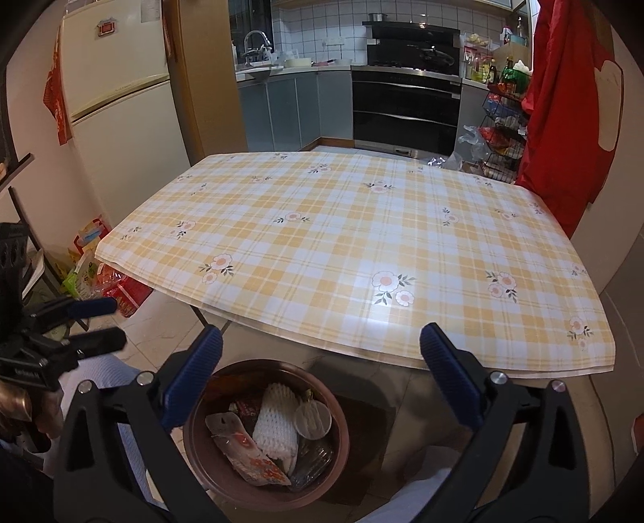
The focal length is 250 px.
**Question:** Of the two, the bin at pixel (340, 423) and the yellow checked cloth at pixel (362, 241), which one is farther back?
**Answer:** For the bin at pixel (340, 423) versus the yellow checked cloth at pixel (362, 241), the deeper object is the yellow checked cloth.

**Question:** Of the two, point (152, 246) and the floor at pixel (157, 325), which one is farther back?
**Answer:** For point (152, 246) versus the floor at pixel (157, 325), the deeper object is the floor at pixel (157, 325).

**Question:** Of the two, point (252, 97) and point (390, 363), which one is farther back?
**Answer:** For point (252, 97) versus point (390, 363), the deeper object is point (252, 97).

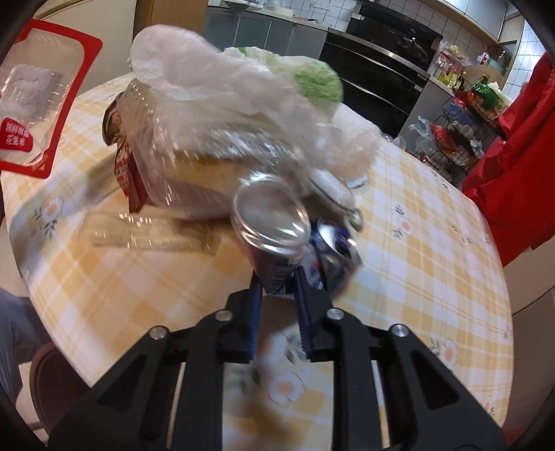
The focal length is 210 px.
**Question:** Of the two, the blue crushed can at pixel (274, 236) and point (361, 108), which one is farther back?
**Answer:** For the blue crushed can at pixel (274, 236) versus point (361, 108), the deeper object is point (361, 108).

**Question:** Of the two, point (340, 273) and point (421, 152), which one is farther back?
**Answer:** For point (340, 273) versus point (421, 152), the deeper object is point (421, 152).

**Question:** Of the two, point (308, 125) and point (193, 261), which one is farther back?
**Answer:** For point (308, 125) versus point (193, 261), the deeper object is point (193, 261).

